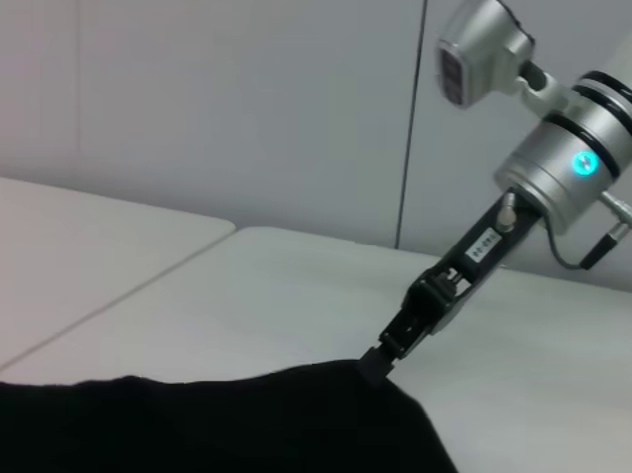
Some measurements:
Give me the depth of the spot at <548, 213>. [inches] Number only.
18
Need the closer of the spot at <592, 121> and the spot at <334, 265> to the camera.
spot at <592, 121>
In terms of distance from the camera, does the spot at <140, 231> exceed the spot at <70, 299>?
yep
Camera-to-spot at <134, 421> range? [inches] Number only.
18
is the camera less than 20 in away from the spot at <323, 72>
nope
